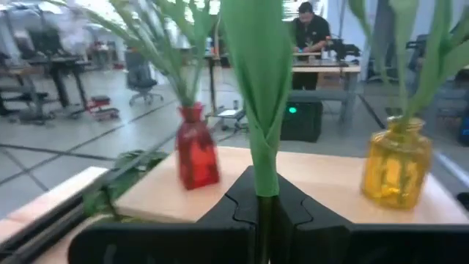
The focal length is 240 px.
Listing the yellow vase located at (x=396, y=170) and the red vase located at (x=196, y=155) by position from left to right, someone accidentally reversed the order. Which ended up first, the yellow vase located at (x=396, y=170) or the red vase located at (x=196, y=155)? the yellow vase
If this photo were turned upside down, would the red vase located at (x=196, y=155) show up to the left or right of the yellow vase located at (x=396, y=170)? right
